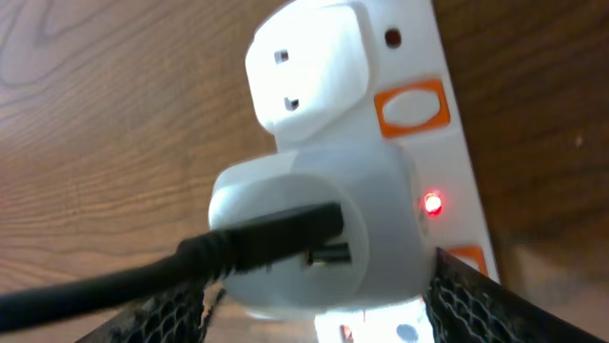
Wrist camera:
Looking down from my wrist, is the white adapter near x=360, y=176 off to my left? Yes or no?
no
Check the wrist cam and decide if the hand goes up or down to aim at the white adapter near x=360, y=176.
up
